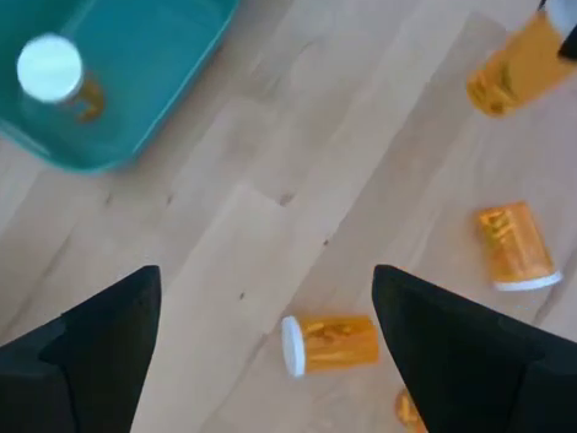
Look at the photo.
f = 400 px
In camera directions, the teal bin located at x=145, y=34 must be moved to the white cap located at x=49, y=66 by 5.0 centimeters to the left, 5.5 centimeters down and 7.2 centimeters back.
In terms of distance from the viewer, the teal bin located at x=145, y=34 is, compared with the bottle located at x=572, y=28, farther.
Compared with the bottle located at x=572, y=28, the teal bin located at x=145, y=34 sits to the left in the photo.
